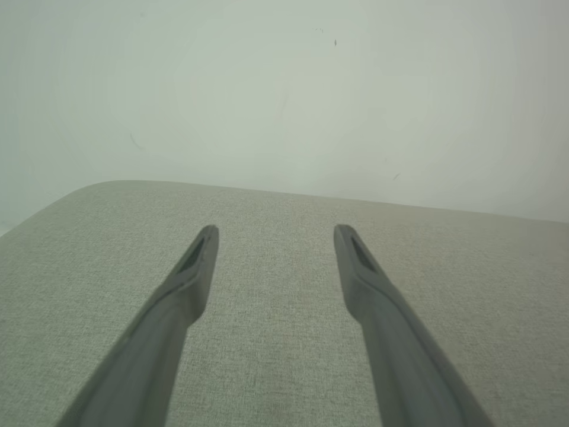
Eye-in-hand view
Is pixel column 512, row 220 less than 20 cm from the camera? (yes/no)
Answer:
no
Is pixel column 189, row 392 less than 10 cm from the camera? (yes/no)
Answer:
no
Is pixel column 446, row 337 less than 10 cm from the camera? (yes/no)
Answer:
no
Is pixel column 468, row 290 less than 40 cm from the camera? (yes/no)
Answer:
yes
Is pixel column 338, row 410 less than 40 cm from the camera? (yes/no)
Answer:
yes
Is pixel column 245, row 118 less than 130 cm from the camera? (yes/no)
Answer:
yes
